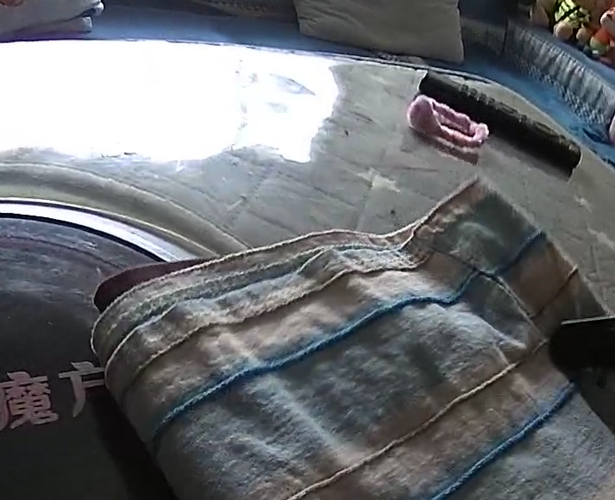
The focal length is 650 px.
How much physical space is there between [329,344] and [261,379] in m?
0.03

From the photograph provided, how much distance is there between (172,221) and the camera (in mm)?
306

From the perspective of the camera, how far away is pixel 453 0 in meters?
2.01

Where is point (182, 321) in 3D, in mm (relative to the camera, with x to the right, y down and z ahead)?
(-42, 24, 214)

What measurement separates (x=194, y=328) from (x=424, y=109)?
0.34 metres

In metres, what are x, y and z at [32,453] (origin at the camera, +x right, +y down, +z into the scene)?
(-0.090, 0.064, 0.188)

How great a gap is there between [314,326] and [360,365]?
0.85 inches

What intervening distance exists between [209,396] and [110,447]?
0.04 metres

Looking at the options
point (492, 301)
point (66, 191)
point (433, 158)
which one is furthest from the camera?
point (433, 158)

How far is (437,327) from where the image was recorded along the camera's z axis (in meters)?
0.24

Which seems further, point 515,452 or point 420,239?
point 420,239

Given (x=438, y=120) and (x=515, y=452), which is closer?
(x=515, y=452)

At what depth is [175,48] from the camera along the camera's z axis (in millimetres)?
502

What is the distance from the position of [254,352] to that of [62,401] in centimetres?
7.0

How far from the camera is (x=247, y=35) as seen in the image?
65.95 inches

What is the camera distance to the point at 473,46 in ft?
7.35

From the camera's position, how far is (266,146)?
0.40 meters

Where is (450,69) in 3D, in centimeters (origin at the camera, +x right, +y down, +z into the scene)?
(46.1, -59.3, 198.4)

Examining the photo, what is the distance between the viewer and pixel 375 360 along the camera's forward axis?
0.22 meters

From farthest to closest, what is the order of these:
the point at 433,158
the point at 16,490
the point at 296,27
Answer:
the point at 296,27 > the point at 433,158 > the point at 16,490

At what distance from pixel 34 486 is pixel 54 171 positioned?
185mm

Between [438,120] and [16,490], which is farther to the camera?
[438,120]

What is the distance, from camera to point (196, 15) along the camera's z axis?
5.592 feet
